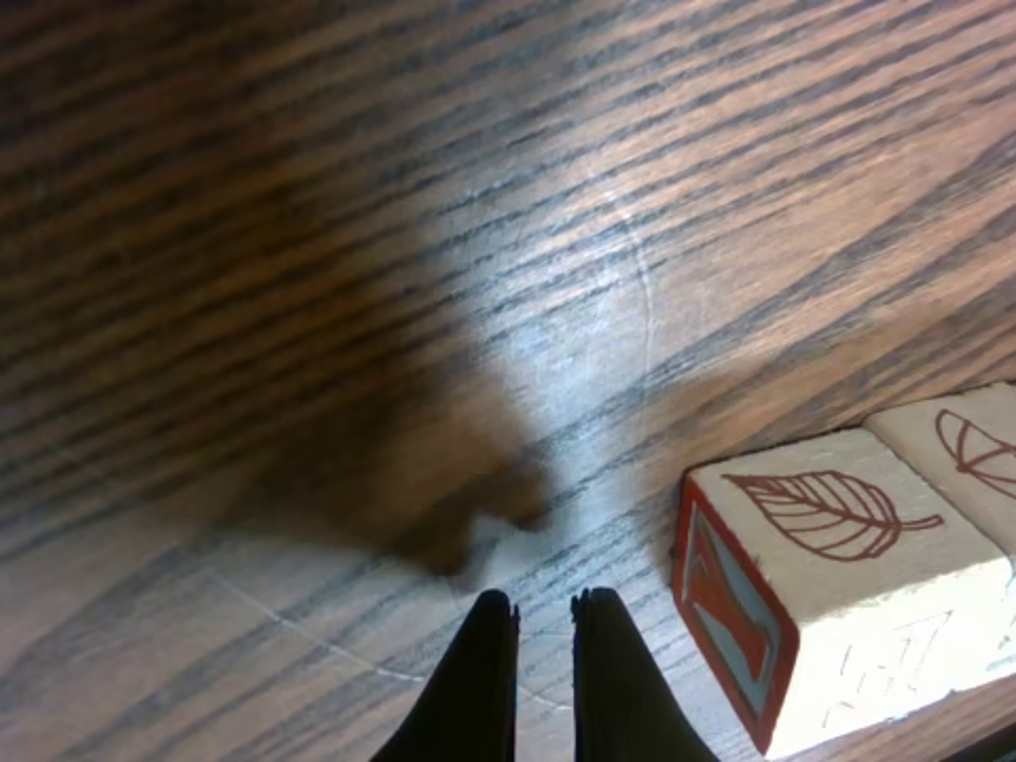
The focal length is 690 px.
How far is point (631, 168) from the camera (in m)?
0.07
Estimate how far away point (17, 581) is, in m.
0.08
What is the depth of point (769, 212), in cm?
8.0
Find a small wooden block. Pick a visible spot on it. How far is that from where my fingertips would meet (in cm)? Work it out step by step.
Where the fingertips would meet: at (531, 626), depth: about 9.5 cm
Small wooden block: at (839, 574), depth: about 8.2 cm
Ahead = object depth - fingertip depth = 8.2 - 9.5 = -1.3 cm
Right of the fingertips: about 3.7 cm
Down from the fingertips: about -1.1 cm
Straight-line distance = sqrt(ahead^2 + right^2 + down^2) = sqrt((-1.3)^2 + 3.7^2 + (-1.1)^2) = 4.1 cm
